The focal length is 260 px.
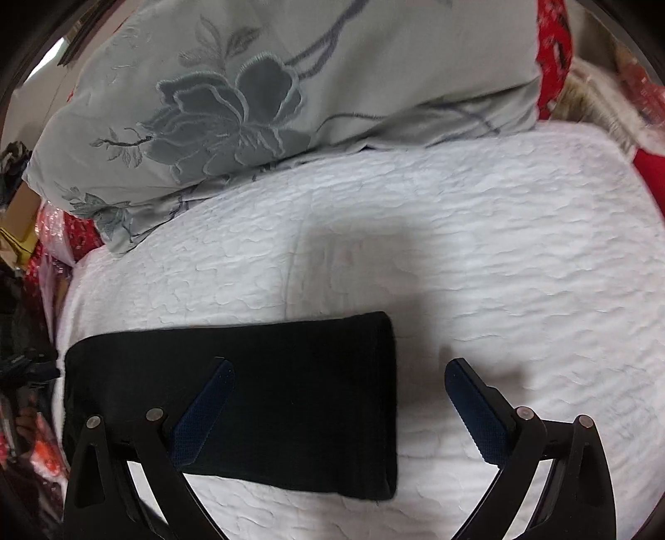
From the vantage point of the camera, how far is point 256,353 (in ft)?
0.465

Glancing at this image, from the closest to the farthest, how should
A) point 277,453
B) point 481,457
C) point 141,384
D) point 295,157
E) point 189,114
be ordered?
point 481,457, point 277,453, point 189,114, point 141,384, point 295,157

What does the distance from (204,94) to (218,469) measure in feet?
0.848

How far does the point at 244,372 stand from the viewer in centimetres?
13.9

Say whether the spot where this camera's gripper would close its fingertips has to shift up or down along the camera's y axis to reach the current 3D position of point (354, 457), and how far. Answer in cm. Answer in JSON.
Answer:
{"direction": "down", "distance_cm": 4.4}

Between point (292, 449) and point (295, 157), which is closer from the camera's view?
point (292, 449)

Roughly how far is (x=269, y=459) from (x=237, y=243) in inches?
6.45

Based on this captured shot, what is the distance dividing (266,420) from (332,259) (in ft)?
0.346

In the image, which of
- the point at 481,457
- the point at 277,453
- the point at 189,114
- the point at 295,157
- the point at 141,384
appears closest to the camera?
the point at 481,457

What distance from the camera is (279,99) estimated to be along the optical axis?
0.145 meters

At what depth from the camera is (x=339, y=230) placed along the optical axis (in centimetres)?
17.2

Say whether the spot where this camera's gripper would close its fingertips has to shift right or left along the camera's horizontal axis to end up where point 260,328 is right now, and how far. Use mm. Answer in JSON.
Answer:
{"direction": "left", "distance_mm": 49}

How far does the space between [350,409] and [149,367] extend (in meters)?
0.178

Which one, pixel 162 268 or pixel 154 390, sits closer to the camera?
pixel 154 390

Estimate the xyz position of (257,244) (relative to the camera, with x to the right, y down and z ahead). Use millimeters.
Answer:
(-64, -34, 192)

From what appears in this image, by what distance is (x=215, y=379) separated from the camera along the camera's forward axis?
0.090 meters

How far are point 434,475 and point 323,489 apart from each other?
0.190ft

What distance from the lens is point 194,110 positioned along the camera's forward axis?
13.8 cm

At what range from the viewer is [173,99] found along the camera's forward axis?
12.2 cm

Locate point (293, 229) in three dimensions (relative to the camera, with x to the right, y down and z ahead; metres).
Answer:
(-0.035, -0.044, 0.186)

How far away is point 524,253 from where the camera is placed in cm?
12.4

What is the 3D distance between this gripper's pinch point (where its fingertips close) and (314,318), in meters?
0.034

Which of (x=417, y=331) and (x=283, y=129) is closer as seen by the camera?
(x=417, y=331)

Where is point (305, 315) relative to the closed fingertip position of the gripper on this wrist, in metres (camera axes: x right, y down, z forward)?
(-0.022, -0.019, 0.026)

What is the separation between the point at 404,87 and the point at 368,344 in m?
0.170

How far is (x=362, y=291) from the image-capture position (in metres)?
0.149

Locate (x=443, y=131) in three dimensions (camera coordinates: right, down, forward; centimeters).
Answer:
(8.6, -12.9, 17.1)
